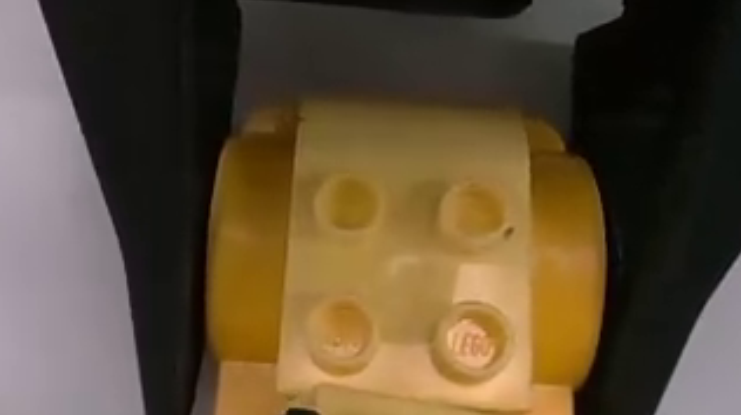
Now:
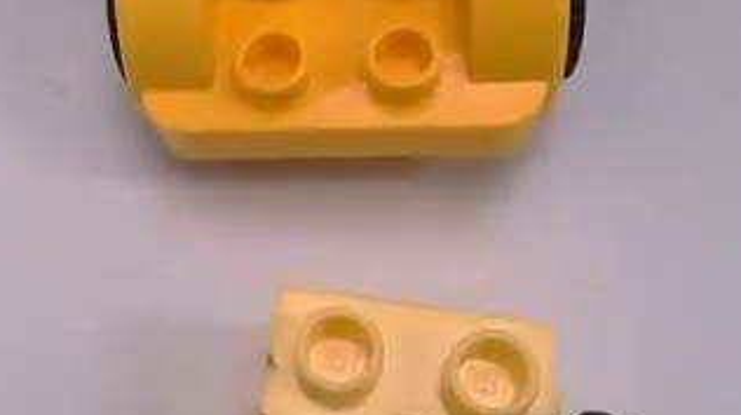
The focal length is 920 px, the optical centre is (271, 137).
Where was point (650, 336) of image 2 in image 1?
out of view
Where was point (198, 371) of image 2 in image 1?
out of view
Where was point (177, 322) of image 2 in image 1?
out of view
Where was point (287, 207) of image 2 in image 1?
out of view
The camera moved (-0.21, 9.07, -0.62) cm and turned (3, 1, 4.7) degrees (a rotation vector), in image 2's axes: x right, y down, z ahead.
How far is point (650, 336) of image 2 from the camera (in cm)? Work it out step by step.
Match in image 1: out of view, so can't triangulate
Depth by eye ~ 12.1 cm
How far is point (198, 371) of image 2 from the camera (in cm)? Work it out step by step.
Match in image 1: out of view, so can't triangulate
Depth by eye ~ 12.2 cm
